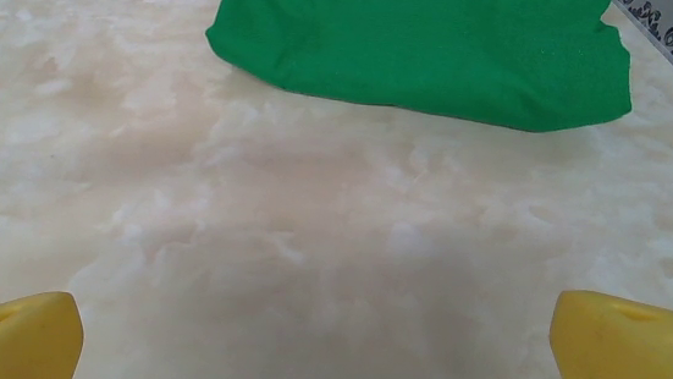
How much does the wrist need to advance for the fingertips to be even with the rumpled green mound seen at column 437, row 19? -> Around 16.8 cm to go.
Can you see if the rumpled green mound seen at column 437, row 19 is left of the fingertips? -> No
